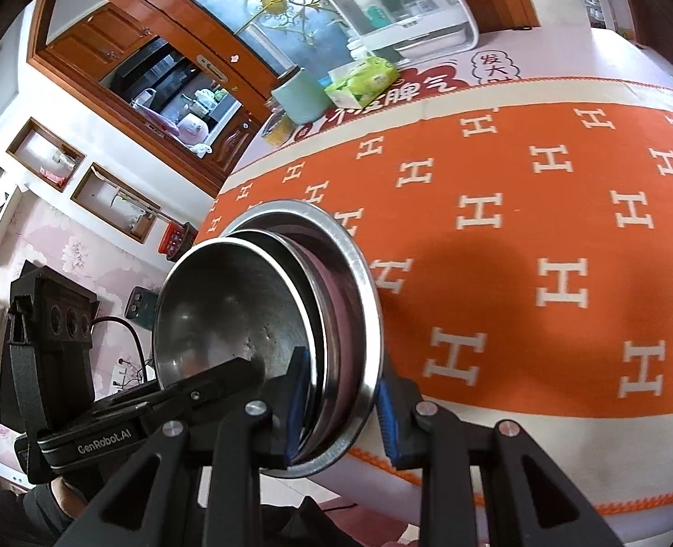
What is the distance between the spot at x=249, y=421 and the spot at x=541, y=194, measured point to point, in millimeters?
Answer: 296
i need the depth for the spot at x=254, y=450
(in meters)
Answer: 0.061
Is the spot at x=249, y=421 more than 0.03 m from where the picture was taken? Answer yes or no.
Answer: Yes.
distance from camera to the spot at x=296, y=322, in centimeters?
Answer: 13.2
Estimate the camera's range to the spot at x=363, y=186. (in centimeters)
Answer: 36.9
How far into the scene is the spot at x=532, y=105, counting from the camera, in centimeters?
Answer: 25.6
